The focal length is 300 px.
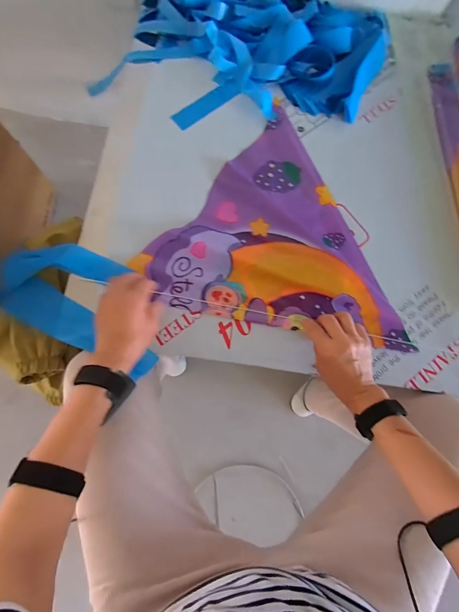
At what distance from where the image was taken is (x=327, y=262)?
0.505 m

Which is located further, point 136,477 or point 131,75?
point 131,75

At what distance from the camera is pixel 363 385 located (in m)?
0.428

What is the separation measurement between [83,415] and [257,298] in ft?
1.004

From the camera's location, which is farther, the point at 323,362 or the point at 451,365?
the point at 451,365

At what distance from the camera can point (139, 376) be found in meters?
0.471

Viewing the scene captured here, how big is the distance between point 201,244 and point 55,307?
0.875ft

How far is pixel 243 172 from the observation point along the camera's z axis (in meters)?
0.559

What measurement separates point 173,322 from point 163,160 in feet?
0.953

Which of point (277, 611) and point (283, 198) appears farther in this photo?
point (283, 198)

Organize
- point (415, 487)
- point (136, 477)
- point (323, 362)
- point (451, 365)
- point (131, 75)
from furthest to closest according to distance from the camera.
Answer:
point (131, 75) > point (451, 365) > point (323, 362) > point (136, 477) > point (415, 487)

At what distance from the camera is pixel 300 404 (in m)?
0.863

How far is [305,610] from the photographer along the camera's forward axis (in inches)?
12.01

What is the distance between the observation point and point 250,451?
2.989 ft

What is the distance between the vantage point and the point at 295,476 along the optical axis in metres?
0.853

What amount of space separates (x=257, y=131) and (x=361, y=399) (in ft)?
1.677

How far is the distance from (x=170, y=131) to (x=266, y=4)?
32.3 centimetres

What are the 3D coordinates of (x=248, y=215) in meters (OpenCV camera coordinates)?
(0.034, -0.164, 0.547)

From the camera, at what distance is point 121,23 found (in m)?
0.730

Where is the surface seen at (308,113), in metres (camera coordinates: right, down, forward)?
(0.158, -0.382, 0.603)

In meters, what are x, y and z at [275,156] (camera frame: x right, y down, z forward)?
(0.088, -0.282, 0.574)

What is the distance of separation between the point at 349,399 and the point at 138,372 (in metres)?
0.312

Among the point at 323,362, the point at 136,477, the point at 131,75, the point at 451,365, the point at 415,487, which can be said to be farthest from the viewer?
the point at 131,75
